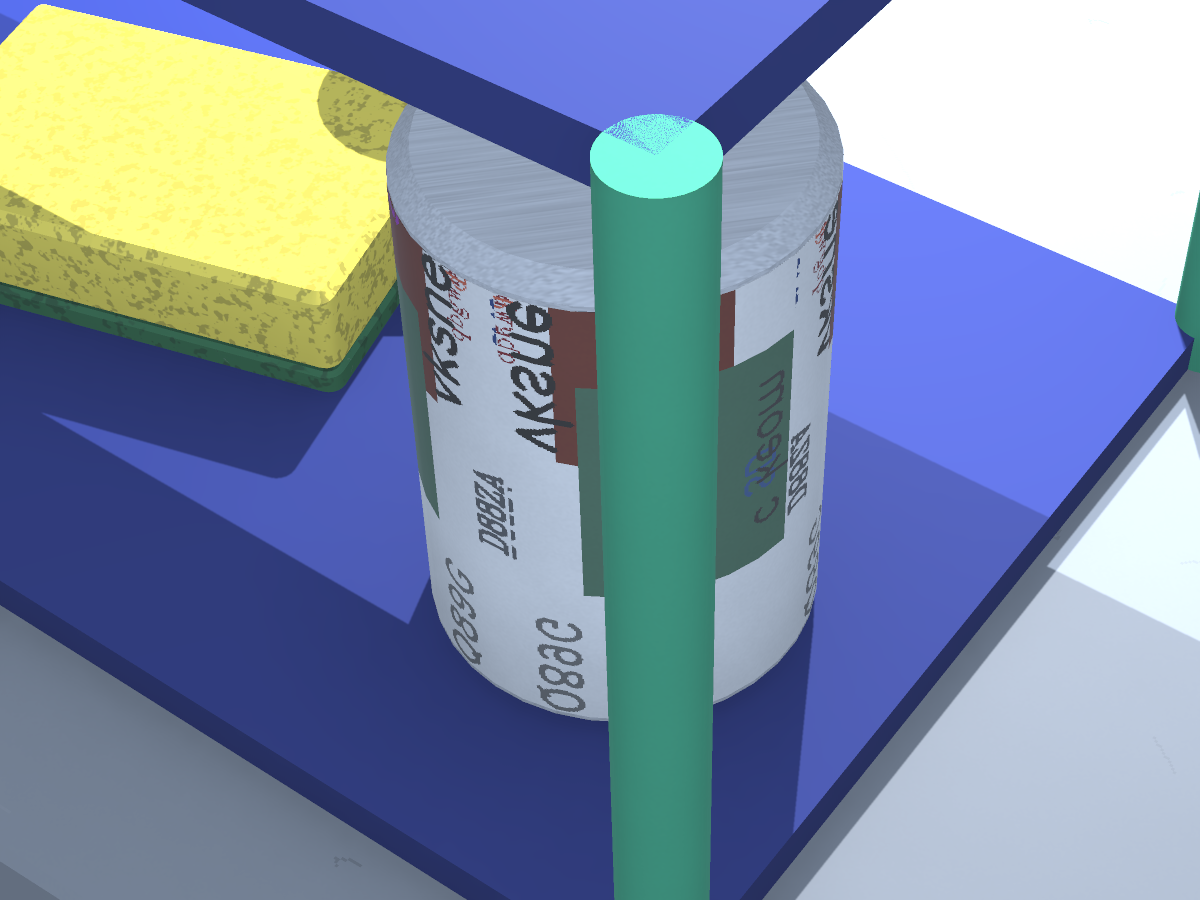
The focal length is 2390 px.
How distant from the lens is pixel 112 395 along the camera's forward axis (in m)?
0.503

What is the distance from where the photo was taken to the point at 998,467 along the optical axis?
1.582 ft

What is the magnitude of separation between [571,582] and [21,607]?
125 mm

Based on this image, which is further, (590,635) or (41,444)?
(41,444)

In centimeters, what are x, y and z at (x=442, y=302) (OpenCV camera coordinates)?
(-2.5, -2.3, 37.7)

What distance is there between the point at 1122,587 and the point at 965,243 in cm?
9.6

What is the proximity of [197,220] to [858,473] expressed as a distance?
0.147 m

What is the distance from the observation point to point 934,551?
1.532ft

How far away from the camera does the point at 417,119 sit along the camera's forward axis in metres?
0.388

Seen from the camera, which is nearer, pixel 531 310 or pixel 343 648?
pixel 531 310

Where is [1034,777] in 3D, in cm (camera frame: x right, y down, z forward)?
(8.0, 6.0, 44.0)

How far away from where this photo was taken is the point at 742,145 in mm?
381

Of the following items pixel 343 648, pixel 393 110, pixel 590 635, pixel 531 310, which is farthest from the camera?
pixel 393 110

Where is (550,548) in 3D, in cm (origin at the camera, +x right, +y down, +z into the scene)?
(-0.8, 1.7, 40.3)

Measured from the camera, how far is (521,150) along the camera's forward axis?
28.6cm

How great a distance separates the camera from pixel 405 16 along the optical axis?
0.954ft

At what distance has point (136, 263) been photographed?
0.494 meters

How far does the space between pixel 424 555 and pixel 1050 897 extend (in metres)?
0.136

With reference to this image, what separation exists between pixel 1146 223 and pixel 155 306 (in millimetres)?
224

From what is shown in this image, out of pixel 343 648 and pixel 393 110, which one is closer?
pixel 343 648

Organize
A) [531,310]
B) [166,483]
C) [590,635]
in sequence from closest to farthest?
[531,310] → [590,635] → [166,483]

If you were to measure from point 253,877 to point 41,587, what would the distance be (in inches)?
3.05

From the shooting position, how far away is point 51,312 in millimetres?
517
